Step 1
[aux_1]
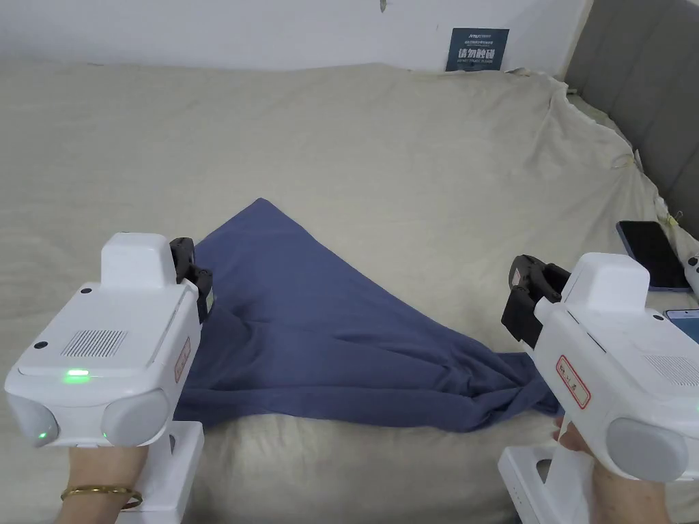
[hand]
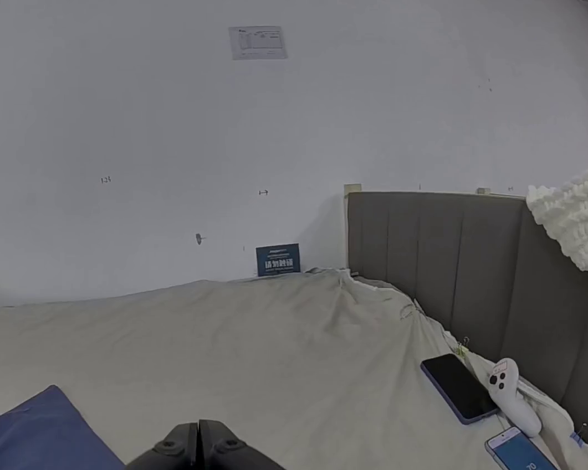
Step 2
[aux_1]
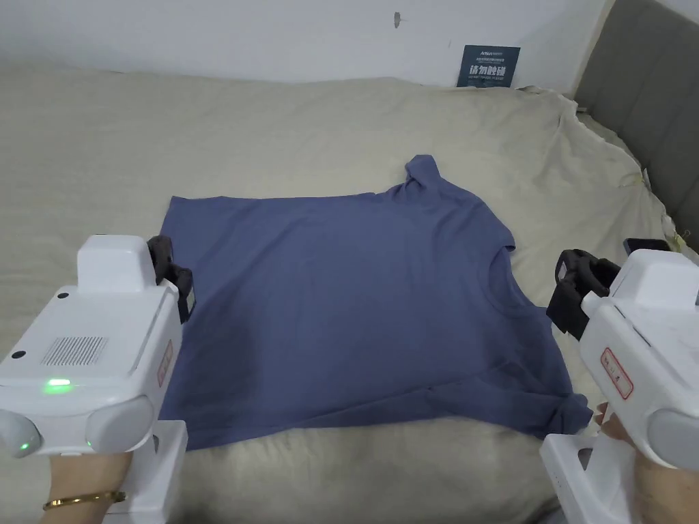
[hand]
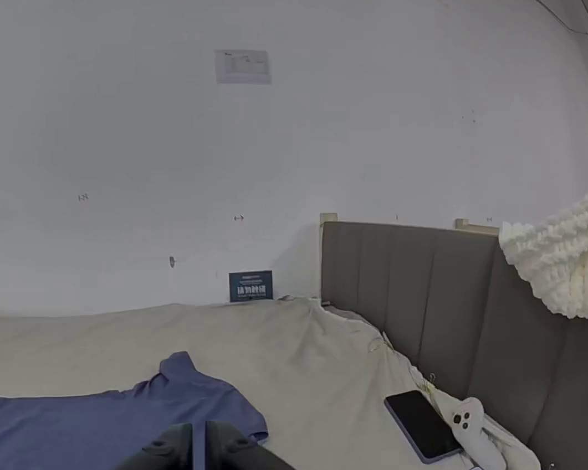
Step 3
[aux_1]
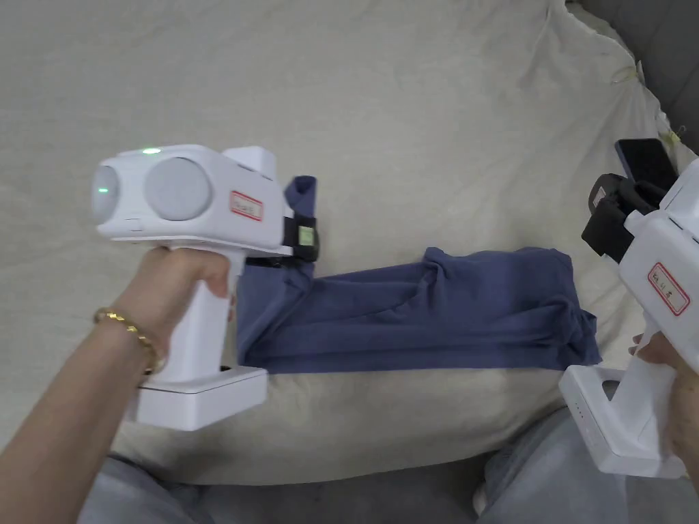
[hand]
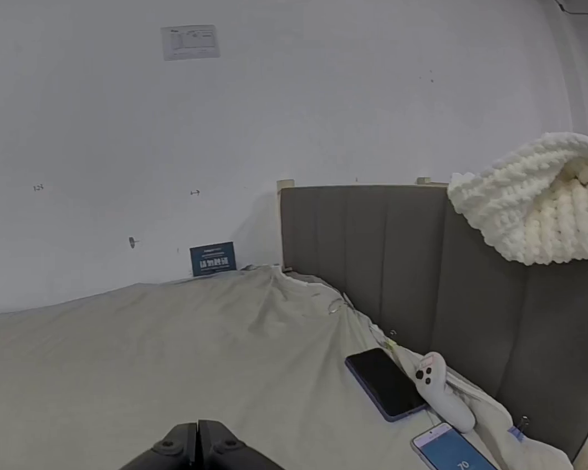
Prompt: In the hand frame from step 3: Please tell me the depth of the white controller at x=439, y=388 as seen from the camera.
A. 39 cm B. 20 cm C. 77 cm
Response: A. 39 cm

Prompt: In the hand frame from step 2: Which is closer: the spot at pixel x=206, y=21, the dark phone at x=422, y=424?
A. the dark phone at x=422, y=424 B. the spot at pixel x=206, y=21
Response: A. the dark phone at x=422, y=424

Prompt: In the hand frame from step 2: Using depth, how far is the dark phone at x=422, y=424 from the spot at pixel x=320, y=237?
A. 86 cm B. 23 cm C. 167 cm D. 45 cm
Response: A. 86 cm

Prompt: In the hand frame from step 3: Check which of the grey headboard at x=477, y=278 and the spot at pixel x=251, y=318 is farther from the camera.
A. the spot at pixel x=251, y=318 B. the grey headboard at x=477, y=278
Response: A. the spot at pixel x=251, y=318

